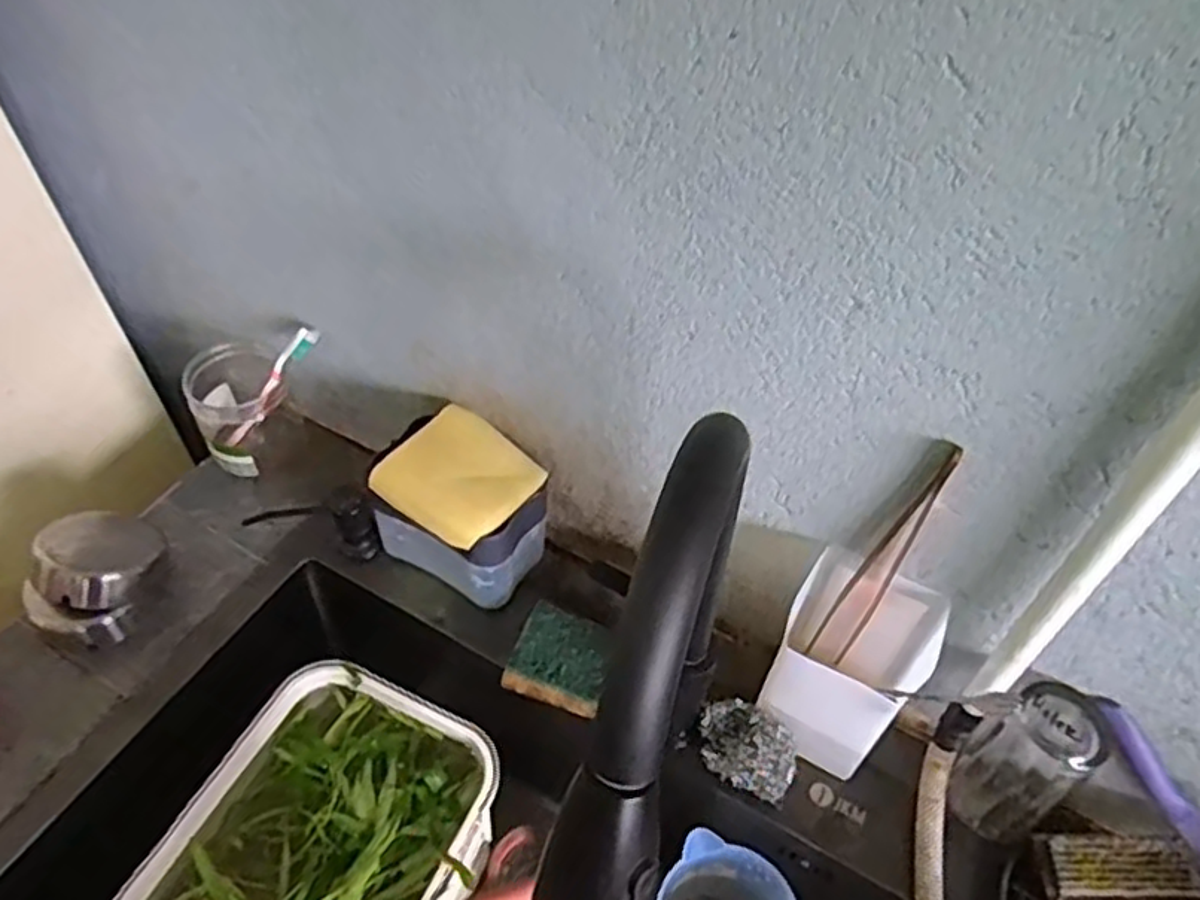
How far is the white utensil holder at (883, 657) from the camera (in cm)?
60.9
